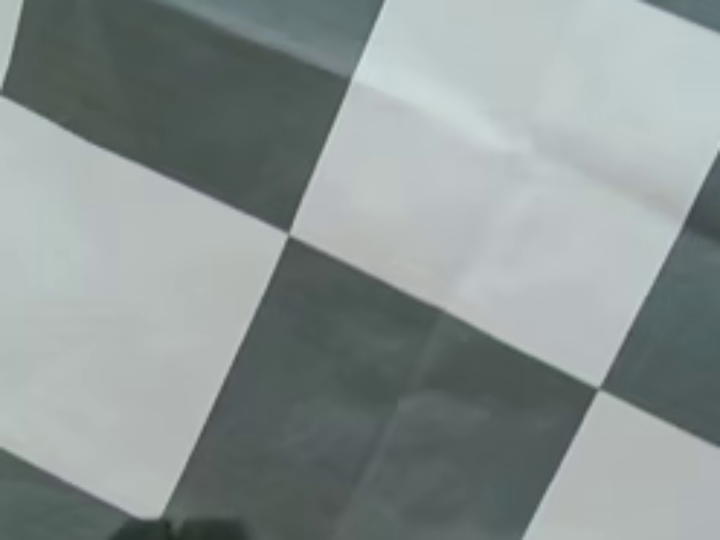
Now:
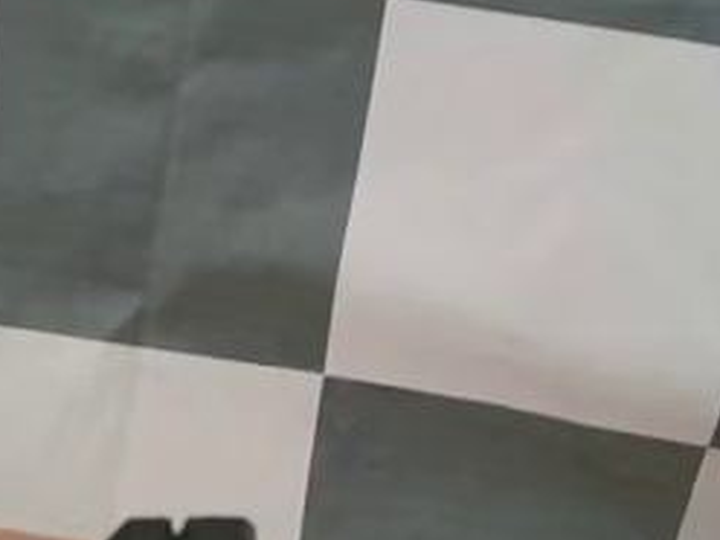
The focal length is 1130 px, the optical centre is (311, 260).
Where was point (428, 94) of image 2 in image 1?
[610, 483]
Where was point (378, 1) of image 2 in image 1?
[589, 391]
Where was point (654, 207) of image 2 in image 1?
out of view
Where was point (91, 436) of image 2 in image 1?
out of view
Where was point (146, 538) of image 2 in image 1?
on the gripper
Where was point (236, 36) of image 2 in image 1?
[458, 378]
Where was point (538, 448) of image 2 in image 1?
out of view
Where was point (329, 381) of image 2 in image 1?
out of view
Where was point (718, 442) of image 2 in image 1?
out of view
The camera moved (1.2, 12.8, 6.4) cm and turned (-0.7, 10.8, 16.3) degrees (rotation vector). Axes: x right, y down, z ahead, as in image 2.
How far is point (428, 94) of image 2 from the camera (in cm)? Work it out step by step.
Match in image 1: (610, 483)
Lens distortion: small
With the camera's turn undone = (610, 483) rotated by (0.7, -10.8, -16.3) degrees = (439, 401)
Shift in y = 401 − 94 = 307 px
Pixels from centre = 401 − 260 = 141 px
Depth = (focal length × move down − pixels from centre × move ahead) / shift = (1130 × 12.8 − 141 × 6.4) / 307 = (14464 − 902.4) / 307 = 13561.6 / 307 = 44.2 cm
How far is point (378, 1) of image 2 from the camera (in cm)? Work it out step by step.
Match in image 1: (589, 391)
Lens distortion: small
With the camera's turn undone = (589, 391) rotated by (0.7, -10.8, -16.3) degrees = (396, 322)
Shift in y = 322 − 1 = 321 px
Pixels from centre = 322 − 260 = 62 px
Depth = (focal length × move down − pixels from centre × move ahead) / shift = (1130 × 12.8 − 62 × 6.4) / 321 = (14464 − 396.8) / 321 = 14067.2 / 321 = 43.8 cm
